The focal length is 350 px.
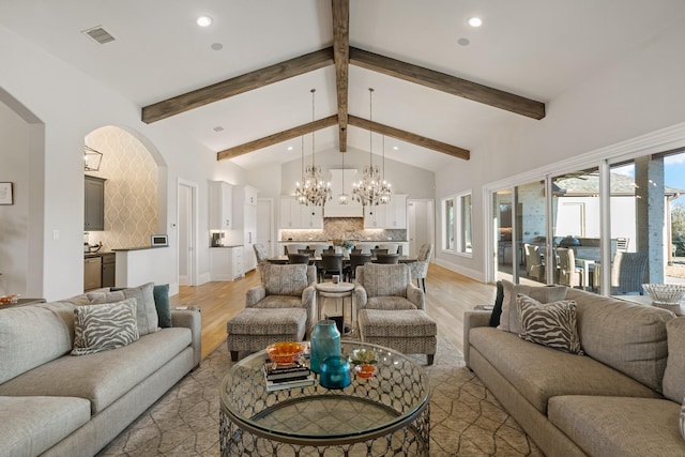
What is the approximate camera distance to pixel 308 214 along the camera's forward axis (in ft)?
35.4

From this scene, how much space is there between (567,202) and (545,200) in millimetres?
491

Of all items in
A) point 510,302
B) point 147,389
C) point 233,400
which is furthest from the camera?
point 510,302

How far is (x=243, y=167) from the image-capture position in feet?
34.3

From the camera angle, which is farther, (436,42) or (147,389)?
(436,42)

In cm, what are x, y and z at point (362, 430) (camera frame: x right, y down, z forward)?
(8, 86, 149)

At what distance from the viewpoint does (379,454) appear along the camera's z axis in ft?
6.31

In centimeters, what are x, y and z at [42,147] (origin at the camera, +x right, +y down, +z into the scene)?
(-319, -86, 372)

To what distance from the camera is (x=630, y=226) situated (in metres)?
4.00

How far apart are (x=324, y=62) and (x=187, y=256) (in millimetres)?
4804

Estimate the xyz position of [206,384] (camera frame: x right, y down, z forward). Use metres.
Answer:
(-1.09, 1.25, 2.80)

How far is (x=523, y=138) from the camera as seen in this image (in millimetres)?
5957

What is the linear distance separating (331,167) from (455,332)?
7958 millimetres

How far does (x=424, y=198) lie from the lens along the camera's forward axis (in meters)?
11.3

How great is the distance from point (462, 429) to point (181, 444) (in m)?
1.69

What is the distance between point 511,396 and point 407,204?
906 centimetres

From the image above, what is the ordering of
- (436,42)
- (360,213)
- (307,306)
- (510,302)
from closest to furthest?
(510,302) < (307,306) < (436,42) < (360,213)

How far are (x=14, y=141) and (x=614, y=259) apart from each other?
23.9ft

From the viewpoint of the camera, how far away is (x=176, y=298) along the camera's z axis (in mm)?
6234

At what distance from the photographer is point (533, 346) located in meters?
2.38

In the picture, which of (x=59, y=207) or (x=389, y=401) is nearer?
(x=389, y=401)

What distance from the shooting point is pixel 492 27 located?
3.88 m

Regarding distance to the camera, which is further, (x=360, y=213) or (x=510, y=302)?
(x=360, y=213)
